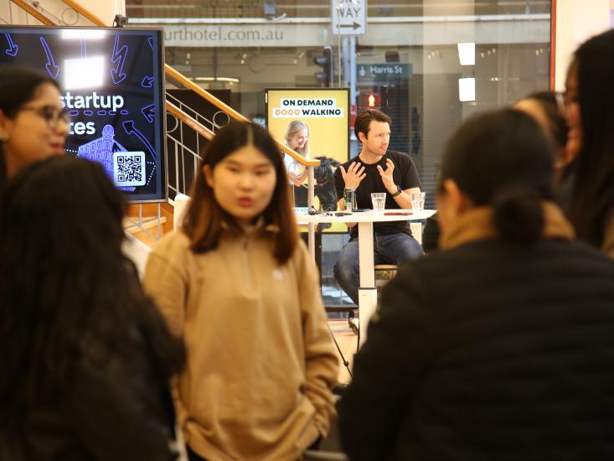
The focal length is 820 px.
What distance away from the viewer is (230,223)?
2014mm

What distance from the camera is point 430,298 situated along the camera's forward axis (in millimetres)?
1271

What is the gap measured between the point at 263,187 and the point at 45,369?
2.76ft

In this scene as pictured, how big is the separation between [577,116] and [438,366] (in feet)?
2.25

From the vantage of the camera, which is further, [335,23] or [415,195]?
[335,23]

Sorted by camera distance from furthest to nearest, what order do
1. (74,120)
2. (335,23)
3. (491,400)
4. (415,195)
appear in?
(335,23) → (415,195) → (74,120) → (491,400)

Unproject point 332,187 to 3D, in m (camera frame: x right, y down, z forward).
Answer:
(0.18, -0.31, 5.79)

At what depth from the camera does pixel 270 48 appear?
9.14m

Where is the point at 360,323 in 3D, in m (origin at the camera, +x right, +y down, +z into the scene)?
(0.35, 0.61, 5.36)

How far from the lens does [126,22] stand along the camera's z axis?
5.44 meters

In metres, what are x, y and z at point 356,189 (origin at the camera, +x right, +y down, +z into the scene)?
(0.36, -0.30, 5.91)

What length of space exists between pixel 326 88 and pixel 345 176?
250 cm

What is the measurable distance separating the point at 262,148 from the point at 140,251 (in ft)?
6.10

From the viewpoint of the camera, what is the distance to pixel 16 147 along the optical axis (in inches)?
72.6

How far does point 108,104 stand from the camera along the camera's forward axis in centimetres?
433

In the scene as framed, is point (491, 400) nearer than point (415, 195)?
Yes

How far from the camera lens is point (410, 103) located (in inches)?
358

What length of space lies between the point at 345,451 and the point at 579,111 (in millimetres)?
828

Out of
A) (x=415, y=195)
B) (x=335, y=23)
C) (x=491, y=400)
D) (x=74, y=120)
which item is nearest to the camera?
(x=491, y=400)

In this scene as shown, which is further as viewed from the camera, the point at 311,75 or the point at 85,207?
the point at 311,75

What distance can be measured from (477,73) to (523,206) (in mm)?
8223

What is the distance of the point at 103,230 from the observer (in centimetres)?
136

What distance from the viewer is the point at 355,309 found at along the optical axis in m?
7.06
